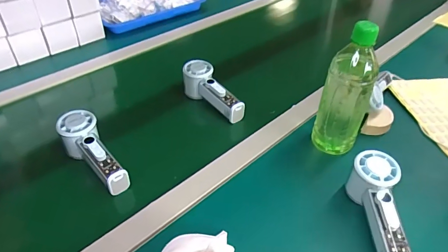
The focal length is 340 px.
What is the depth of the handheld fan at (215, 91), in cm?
63.0
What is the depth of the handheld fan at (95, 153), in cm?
50.8
